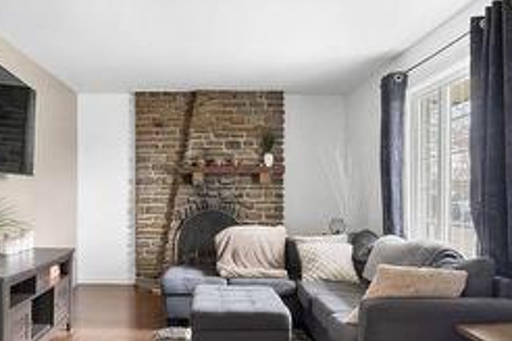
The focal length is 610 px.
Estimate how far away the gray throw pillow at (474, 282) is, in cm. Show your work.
Endpoints: (437, 267), (495, 267)
Actual size ≈ 30.2 cm
Size in pixels = 495 - 437 = 58 px
Depth = focal length · actual size / size in pixels = 610 · 30.2 / 58 = 317.6 cm
